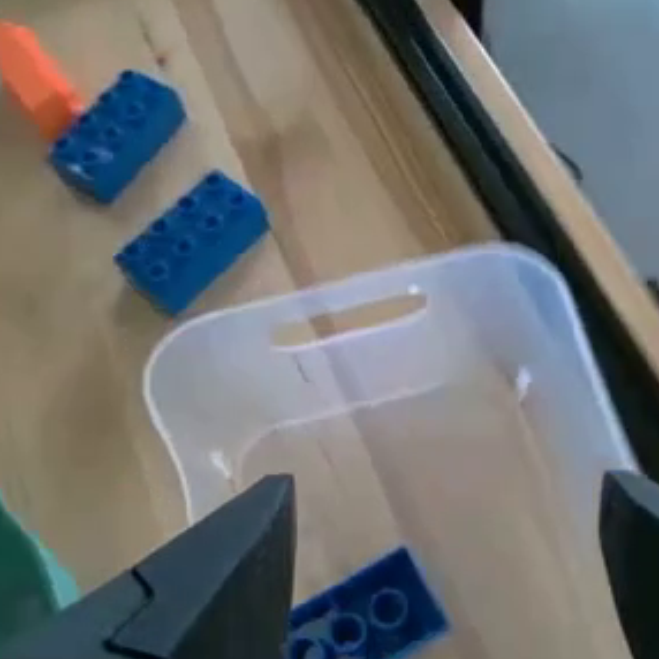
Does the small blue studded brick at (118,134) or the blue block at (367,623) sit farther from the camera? From the camera's viewpoint, the farther of the small blue studded brick at (118,134) and the blue block at (367,623) is the small blue studded brick.
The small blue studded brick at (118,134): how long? The physical length of the small blue studded brick at (118,134) comes to roughly 0.066 meters.
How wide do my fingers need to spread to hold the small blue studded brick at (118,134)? To fit around the small blue studded brick at (118,134), the fingers should spread 0.036 meters.
